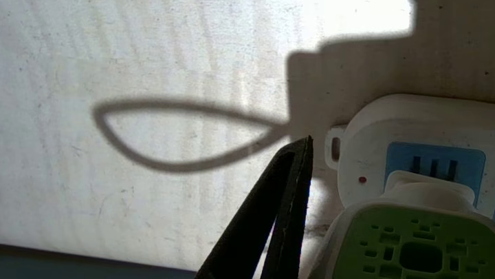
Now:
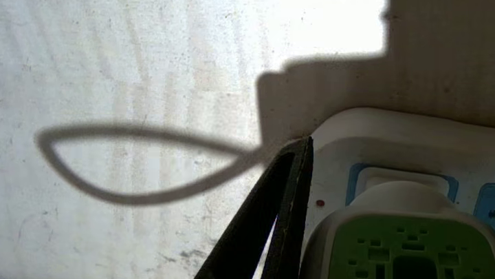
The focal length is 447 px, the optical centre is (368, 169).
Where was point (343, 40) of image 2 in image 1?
[392, 29]
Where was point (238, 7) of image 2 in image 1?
[298, 2]
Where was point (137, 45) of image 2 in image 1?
[209, 38]
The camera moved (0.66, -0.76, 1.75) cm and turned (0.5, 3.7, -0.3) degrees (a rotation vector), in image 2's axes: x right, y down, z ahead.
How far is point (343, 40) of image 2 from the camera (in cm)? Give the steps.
Same point in image 1: (392, 29)
Lens distortion: small
Without the rotation = (392, 29) rotated by (-0.5, -3.7, 0.3) degrees = (364, 34)
Shift in x = 364 - 343 = 21 px
Pixels from centre = 364 - 368 = -4 px
Depth = (focal length * move right - pixels from centre * move ahead) / shift = (447 * 0.66 - (-4) * 1.75) / 21 = (295.02 - (-7)) / 21 = 302.02 / 21 = 14.4 cm
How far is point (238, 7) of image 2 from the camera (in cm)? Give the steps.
Same point in image 1: (298, 2)
Lens distortion: small
Without the rotation = (298, 2) rotated by (-0.5, -3.7, 0.3) degrees = (269, 4)
Shift in x = 269 - 238 = 31 px
Pixels from centre = 269 - 368 = -99 px
Depth = (focal length * move right - pixels from centre * move ahead) / shift = (447 * 0.66 - (-99) * 1.75) / 31 = (295.02 - (-173.25)) / 31 = 468.27 / 31 = 15.1 cm
